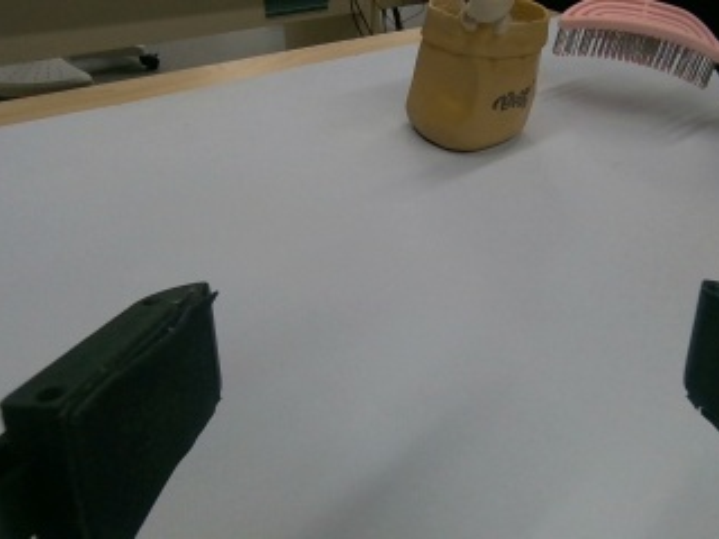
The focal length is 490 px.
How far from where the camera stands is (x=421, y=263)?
23.0 centimetres

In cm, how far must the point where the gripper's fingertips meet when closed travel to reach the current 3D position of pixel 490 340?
9.3

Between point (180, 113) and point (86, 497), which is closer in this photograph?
point (86, 497)

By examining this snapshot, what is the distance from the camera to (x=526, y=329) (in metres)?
0.200

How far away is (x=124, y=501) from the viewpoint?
0.067 meters

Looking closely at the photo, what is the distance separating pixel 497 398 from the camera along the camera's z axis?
17.5cm

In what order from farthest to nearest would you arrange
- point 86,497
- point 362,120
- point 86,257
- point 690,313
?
point 362,120
point 86,257
point 690,313
point 86,497

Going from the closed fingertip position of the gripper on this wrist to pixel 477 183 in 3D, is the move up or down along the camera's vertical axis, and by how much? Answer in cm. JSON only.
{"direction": "up", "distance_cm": 5.9}

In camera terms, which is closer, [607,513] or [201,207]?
[607,513]

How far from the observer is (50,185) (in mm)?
276

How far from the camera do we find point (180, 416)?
79mm

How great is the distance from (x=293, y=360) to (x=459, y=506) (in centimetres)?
7.9

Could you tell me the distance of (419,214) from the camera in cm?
26.0

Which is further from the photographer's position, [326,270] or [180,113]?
[180,113]

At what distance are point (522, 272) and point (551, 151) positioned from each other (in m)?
0.132

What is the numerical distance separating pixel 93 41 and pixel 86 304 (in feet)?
4.252

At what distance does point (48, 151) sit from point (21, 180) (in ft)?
0.110

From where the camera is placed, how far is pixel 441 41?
0.908ft

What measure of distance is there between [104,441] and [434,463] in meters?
0.117

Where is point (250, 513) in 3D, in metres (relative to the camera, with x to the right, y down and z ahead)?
(-0.032, 0.072, 0.146)

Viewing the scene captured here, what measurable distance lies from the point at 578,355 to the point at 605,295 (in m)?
0.043

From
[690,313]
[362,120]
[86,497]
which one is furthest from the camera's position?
[362,120]

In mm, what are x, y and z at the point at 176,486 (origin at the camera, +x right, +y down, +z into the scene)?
(-55, 66, 152)

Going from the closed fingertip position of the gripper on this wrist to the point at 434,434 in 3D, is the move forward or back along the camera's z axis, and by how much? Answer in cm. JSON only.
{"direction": "forward", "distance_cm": 5.2}

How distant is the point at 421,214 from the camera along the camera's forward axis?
0.854ft

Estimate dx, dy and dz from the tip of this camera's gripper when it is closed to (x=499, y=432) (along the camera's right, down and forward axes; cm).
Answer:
(2.9, 4.9, 5.2)

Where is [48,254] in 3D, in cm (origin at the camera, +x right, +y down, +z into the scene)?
(-14.0, -0.7, 23.3)
